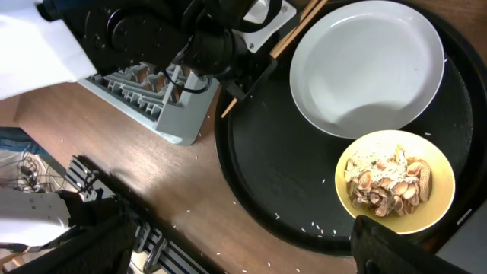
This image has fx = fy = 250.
* **depth of the pale plate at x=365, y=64 (mm):** 345
* **the pale plate left/right of gripper:** right
* **the round black tray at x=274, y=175 forward distance from tips along the approach axis (mm):** 262
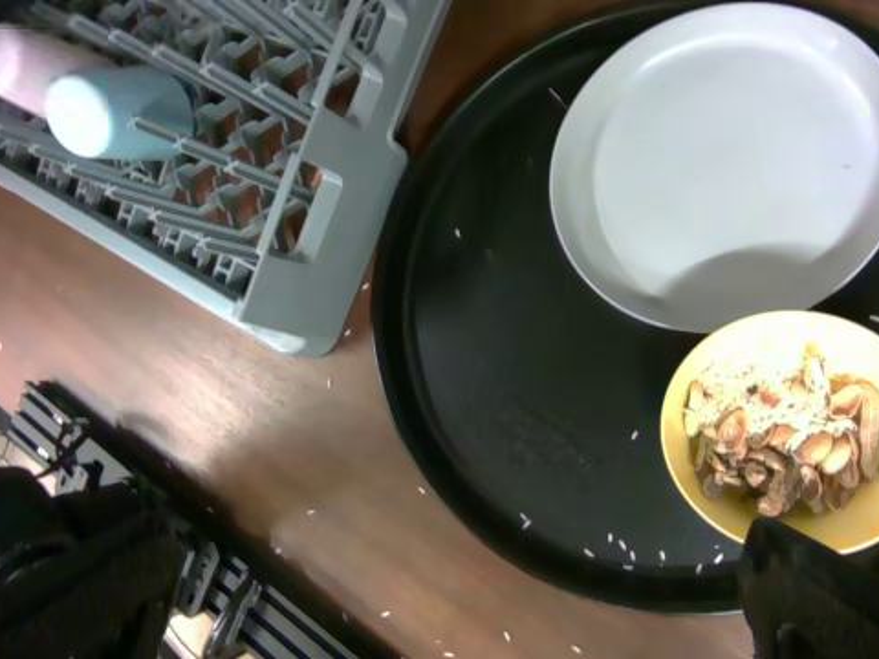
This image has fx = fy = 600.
* **depth of the bowl at x=804, y=440 (mm):** 312
* **the bowl at x=804, y=440 left/right of gripper:** right
* **the round tray at x=497, y=403 forward distance from tips along the approach axis (mm):** 274
